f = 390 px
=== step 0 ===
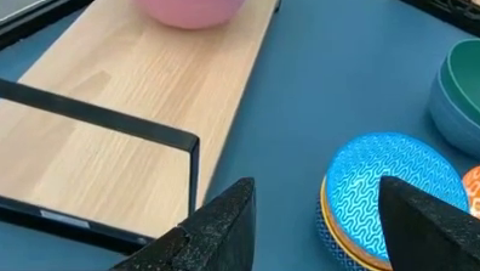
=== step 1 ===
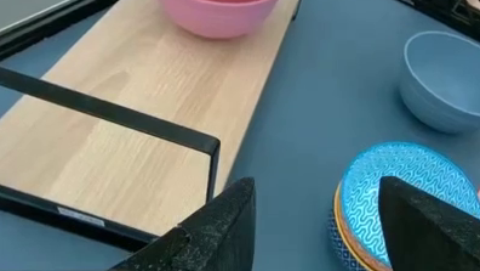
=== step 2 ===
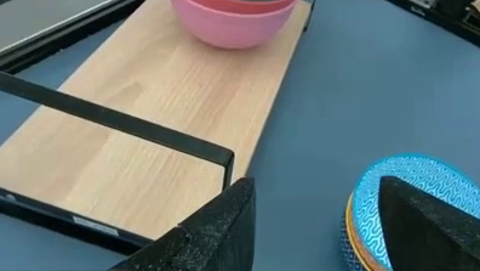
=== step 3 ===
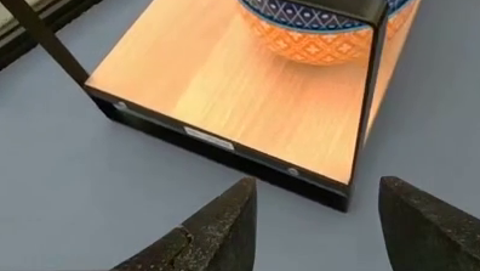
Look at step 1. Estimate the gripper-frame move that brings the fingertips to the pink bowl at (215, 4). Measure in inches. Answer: left: 3 inches, then up: 1 inch, then forward: 12 inches
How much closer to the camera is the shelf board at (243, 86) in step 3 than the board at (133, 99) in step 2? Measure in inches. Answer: 5 inches
